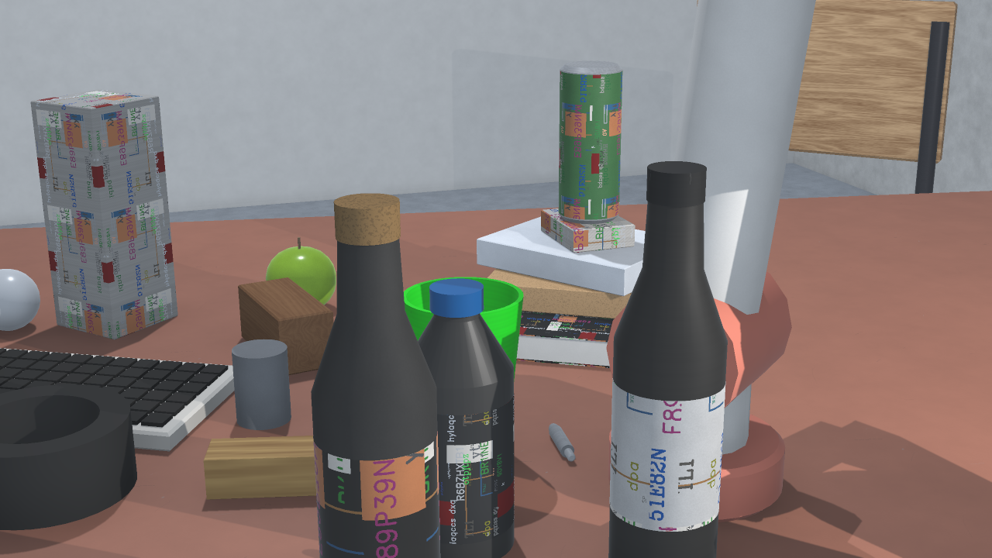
The block at column 260, row 467 sits 781 millimetres from the camera.
Looking through the camera, the bottle at column 668, row 384 is about 637 millimetres away.
Pixel column 298, row 348 lies at roughly 982 millimetres from the camera.
